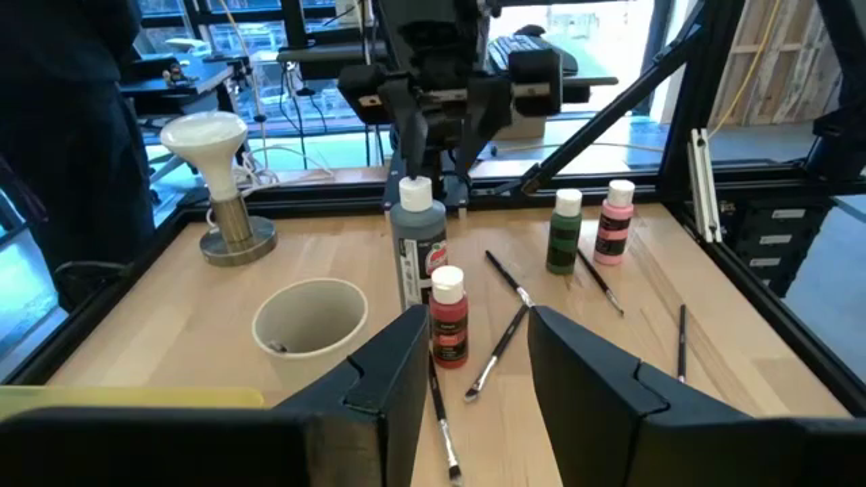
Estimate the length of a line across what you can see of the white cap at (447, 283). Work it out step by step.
Real span ≈ 3.2 cm
Edge pixels: (447, 265), (447, 303)
Apparent span = 303 − 265 = 38 px
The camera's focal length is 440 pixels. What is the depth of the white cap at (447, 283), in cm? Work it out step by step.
Distance from the camera = focal length × real span / apparent span = 440 × 3.2 / 38 = 37.1 cm
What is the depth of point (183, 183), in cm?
277.2
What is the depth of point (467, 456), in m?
0.34
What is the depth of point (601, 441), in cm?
6.8
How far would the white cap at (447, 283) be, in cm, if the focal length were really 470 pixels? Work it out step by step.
Distance from the camera = focal length × real span / apparent span = 470 × 3.2 / 38 = 39.6 cm
